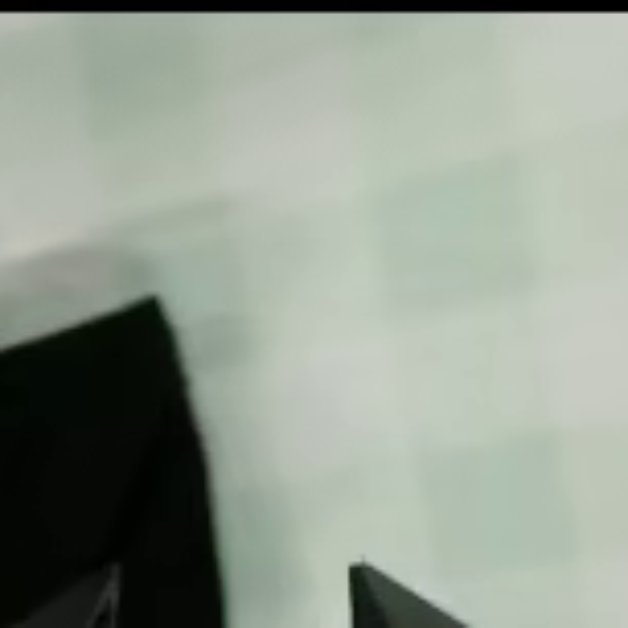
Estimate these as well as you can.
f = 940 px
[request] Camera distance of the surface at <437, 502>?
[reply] ~27.7 cm
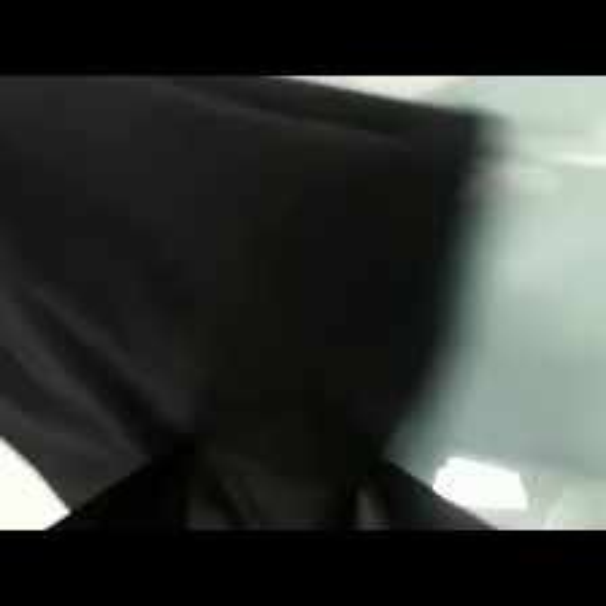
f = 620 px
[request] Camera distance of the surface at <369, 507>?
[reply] ~16.6 cm
